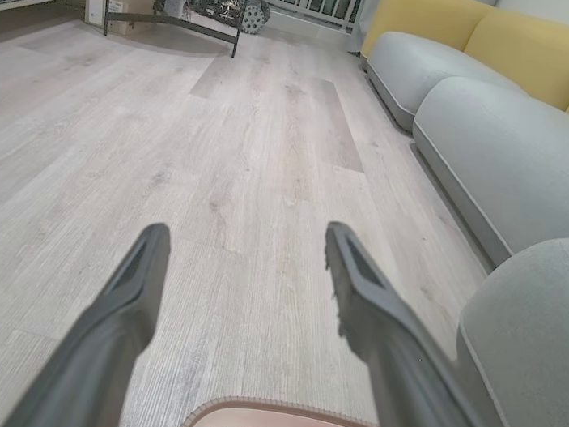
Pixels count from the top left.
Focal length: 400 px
### please estimate depth for the surface at (171, 26)
Give it in metres.
2.50 m

### hey which is further back, the surface at (379, 108) or the surface at (282, 151)
the surface at (379, 108)

### quick check: the surface at (297, 172) or the surface at (48, 31) closer to cam?
the surface at (297, 172)

### How far is the surface at (201, 226) from where the picture was taken, in metres?
0.94 m

### What distance is there between the surface at (297, 172) and the surface at (379, 108), in metres?
1.17 m

### Is the camera more than 2 m away from the surface at (489, 120)?
no

